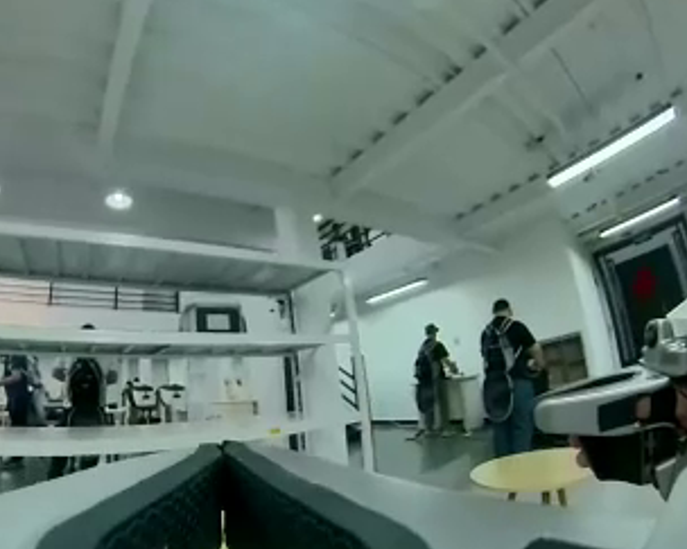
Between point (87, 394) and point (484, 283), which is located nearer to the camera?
point (87, 394)

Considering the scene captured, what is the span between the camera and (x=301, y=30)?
1615 mm

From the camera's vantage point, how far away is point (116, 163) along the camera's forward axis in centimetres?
180.8

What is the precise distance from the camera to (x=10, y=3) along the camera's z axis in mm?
816

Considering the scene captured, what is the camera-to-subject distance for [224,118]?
2.069 m

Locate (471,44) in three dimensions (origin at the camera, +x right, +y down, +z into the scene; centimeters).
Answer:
(85.4, -134.6, 193.6)

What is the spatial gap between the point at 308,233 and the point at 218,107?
3.772 feet

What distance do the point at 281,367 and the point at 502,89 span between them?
360.9 centimetres

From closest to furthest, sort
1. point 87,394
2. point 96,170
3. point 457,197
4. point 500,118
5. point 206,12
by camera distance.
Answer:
1. point 206,12
2. point 96,170
3. point 87,394
4. point 500,118
5. point 457,197

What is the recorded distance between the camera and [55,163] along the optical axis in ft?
5.151

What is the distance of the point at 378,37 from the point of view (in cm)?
177.6

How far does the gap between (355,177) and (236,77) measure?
1.319 m

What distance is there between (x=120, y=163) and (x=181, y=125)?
493 mm

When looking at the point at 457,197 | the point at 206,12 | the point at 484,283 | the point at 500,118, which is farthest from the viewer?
the point at 484,283

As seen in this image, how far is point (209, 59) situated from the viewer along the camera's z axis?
1608 mm

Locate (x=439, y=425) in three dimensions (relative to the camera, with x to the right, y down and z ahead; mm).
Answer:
(1464, 2130, 4953)

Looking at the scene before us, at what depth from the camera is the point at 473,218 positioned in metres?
4.203

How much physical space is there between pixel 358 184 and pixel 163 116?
63.78 inches

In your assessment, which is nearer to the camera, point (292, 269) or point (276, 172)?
point (292, 269)

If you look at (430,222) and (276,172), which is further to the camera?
(430,222)

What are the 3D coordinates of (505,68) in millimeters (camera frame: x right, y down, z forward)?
(1023, -1170, 1923)

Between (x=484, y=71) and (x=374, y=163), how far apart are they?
104.0 cm

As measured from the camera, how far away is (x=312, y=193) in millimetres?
2870
